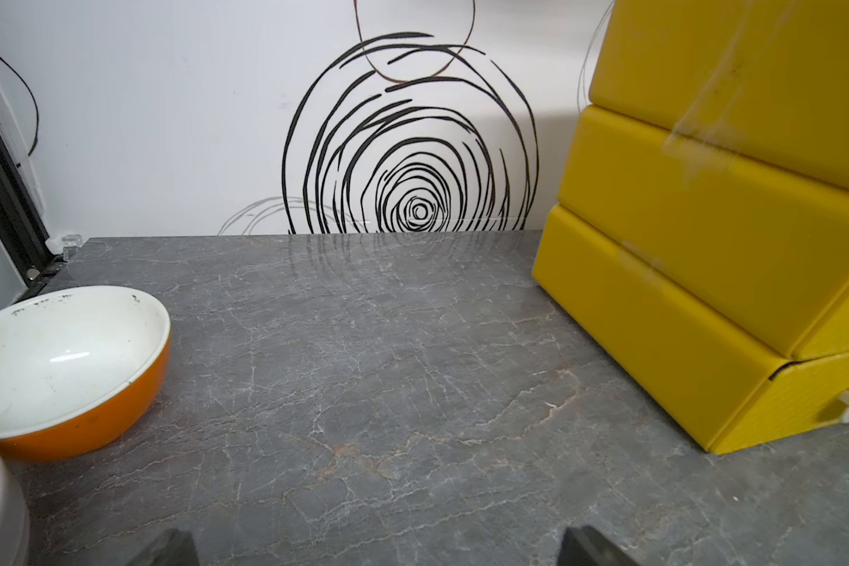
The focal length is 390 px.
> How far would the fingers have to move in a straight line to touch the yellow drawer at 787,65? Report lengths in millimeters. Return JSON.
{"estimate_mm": 266}
